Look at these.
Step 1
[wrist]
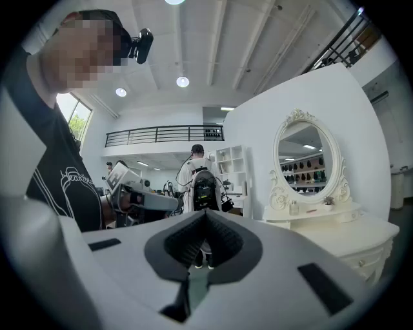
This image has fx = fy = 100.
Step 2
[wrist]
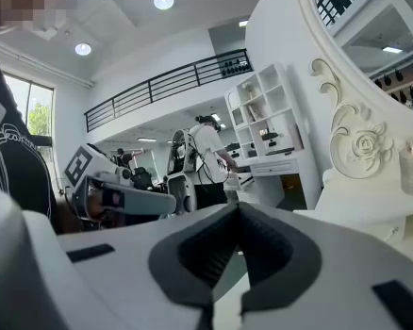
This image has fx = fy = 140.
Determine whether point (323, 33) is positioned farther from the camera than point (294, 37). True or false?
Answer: false
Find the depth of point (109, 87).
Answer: 4.3 m
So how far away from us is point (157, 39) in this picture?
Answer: 3.6 m
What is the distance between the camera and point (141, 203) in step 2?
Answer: 0.2 m
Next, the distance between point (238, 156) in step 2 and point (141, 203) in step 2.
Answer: 2.7 m
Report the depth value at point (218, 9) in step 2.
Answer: 2.9 m
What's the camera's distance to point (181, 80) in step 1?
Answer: 3.3 m
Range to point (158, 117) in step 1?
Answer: 4.3 m
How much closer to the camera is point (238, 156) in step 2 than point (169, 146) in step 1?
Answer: 1.3 m
